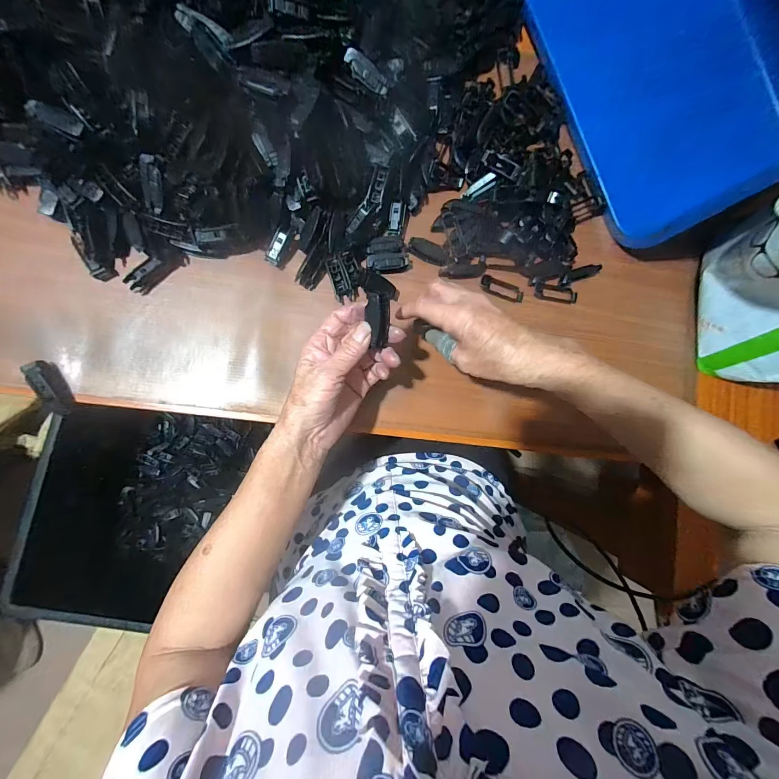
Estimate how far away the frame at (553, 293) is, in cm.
42.4
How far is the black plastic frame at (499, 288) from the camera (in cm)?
41.7
